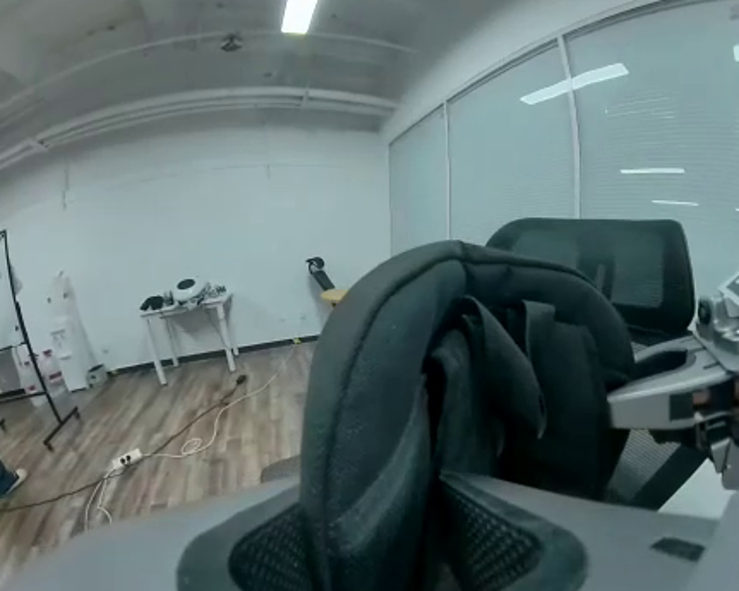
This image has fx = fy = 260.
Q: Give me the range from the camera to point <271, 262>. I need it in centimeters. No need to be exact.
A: 296 centimeters
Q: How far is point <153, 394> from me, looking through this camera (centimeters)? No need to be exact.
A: 194 centimeters
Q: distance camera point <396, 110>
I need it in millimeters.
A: 2652 millimeters
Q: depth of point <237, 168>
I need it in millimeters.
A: 2679 millimeters
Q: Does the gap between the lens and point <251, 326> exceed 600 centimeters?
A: No
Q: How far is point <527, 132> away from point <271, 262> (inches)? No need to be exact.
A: 106 inches
